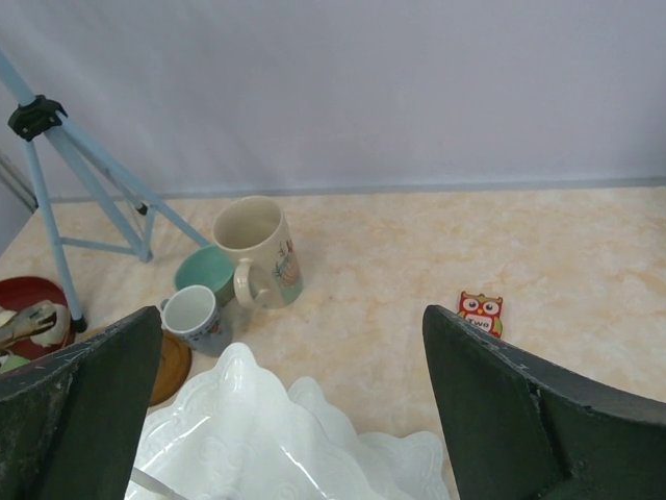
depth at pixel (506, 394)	10 cm
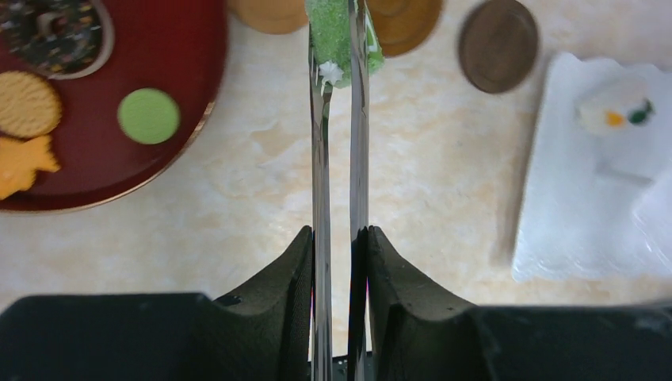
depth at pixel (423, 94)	34 cm
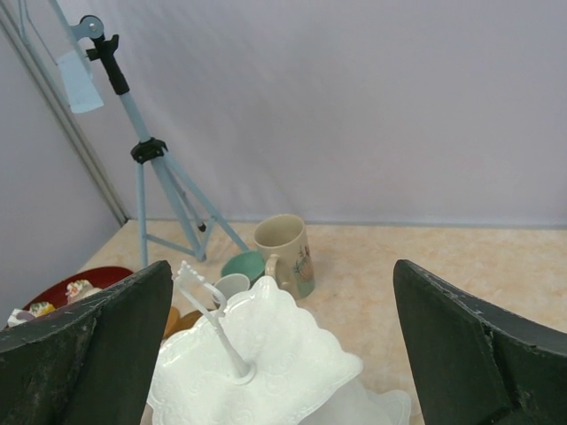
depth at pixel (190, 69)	80 cm
